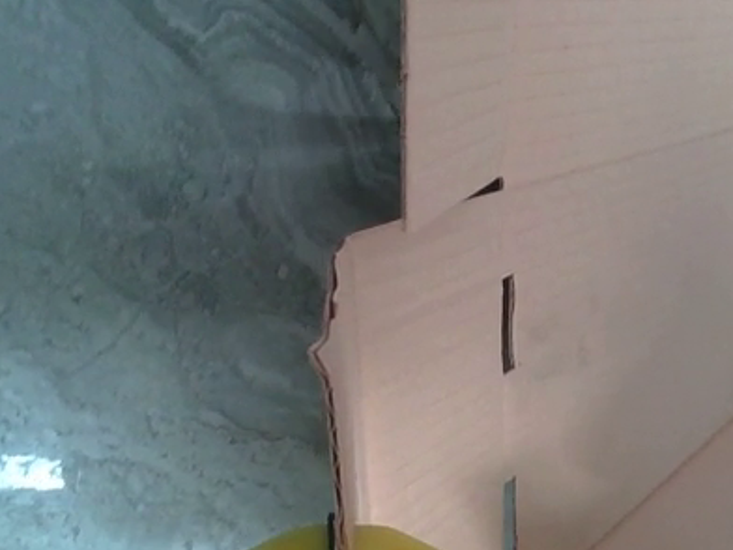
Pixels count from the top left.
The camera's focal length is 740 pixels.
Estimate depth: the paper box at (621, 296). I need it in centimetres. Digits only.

18.4

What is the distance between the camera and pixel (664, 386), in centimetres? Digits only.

21.3

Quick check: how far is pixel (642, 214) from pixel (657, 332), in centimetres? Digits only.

3.9

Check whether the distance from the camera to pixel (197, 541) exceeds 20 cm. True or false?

False

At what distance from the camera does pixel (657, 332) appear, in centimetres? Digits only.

20.2

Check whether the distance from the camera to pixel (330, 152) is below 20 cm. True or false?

True

